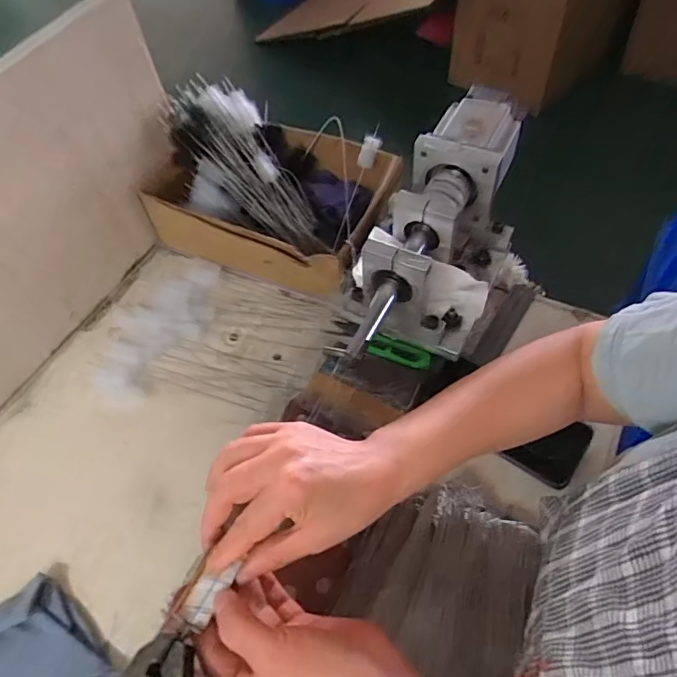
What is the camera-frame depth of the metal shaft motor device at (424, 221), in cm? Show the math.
Edges: (471, 89), (362, 353)
True span across the line of sight ≈ 28.7 cm
Span in the image = √((471 - 362)² + (353 - 89)²) = 286 px
Focal length ≈ 530 px
Depth = focal length · true span / span in the image = 530 · 28.7 / 286 = 53.2 cm
